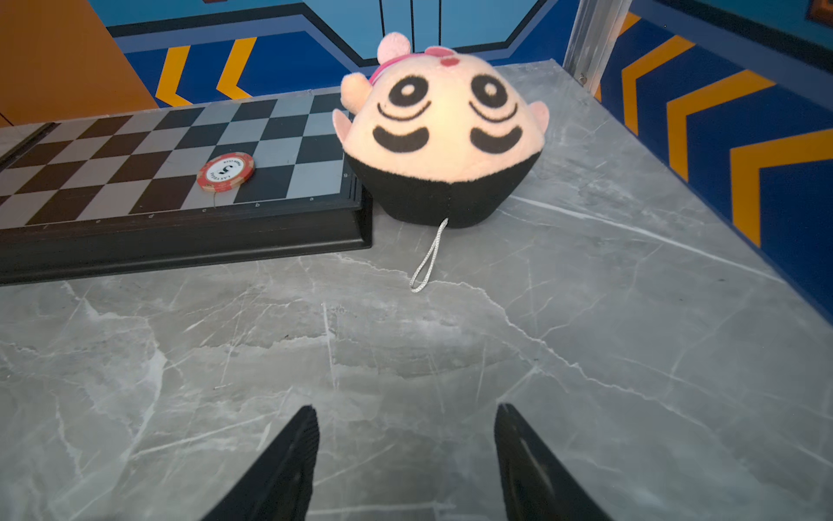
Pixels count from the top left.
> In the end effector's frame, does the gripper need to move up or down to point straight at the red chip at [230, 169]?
Up
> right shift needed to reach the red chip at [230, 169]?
No
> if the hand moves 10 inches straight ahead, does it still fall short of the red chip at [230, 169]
No
